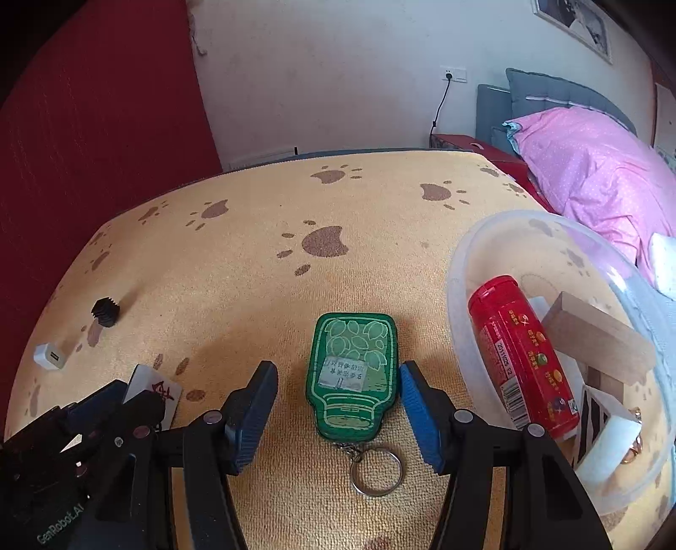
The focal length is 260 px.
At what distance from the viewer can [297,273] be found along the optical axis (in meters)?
0.191

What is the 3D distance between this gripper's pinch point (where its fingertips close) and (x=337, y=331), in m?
0.020

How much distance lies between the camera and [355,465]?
4.08 inches

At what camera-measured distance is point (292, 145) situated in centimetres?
128.3

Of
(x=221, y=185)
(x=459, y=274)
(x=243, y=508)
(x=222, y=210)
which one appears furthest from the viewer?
(x=221, y=185)

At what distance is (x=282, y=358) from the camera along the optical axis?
0.477ft

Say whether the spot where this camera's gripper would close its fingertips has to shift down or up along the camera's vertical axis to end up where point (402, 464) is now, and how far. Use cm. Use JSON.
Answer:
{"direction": "down", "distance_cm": 4.1}

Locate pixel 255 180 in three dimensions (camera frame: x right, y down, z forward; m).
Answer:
(-0.118, -0.165, 0.325)

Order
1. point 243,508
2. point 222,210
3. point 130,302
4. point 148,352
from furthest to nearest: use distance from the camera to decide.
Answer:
1. point 222,210
2. point 130,302
3. point 148,352
4. point 243,508

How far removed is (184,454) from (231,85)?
1.580m

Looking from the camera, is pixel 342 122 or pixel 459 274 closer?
pixel 459 274

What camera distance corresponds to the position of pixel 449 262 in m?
0.184

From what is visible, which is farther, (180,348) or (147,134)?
(147,134)

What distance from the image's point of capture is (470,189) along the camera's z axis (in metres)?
0.262

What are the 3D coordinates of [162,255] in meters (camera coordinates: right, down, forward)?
(-0.194, -0.047, 0.235)

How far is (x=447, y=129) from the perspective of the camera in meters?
1.212

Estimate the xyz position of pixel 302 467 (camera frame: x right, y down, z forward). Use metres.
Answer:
(-0.018, 0.081, 0.105)

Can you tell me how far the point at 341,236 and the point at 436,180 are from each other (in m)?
0.160

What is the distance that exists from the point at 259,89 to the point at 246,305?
1.439m

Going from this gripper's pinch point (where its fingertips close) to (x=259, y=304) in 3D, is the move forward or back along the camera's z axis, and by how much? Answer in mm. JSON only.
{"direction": "forward", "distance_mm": 45}

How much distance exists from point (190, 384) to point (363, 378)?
10.8 centimetres

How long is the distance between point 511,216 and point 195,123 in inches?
54.58

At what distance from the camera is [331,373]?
0.383 ft

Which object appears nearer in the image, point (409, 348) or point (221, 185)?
point (409, 348)

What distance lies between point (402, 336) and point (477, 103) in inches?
67.00

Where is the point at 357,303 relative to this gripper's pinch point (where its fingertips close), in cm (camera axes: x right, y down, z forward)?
(1.0, -3.3, 3.8)

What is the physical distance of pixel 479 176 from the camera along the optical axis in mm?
290
